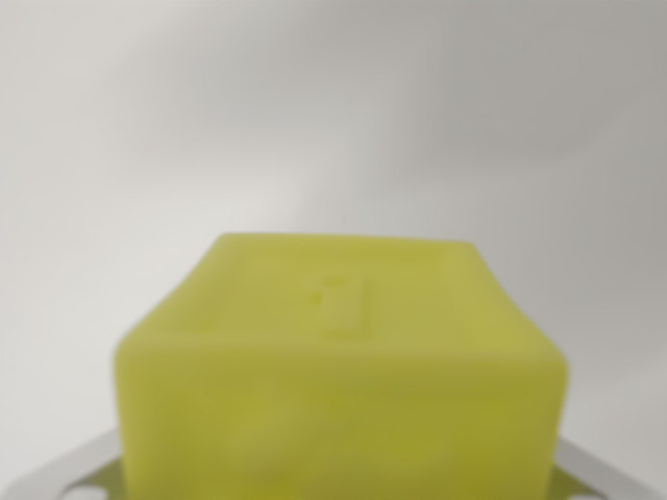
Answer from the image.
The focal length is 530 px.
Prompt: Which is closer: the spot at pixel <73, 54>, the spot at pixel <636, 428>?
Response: the spot at pixel <73, 54>

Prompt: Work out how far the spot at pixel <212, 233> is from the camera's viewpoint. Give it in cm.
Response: 22.6 centimetres

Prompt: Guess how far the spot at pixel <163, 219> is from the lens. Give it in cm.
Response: 22.4 centimetres

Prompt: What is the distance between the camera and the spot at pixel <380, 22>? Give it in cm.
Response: 20.1 centimetres

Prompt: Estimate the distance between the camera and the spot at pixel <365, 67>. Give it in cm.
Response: 20.6 centimetres

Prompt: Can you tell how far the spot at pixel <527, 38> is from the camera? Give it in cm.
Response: 20.1 centimetres

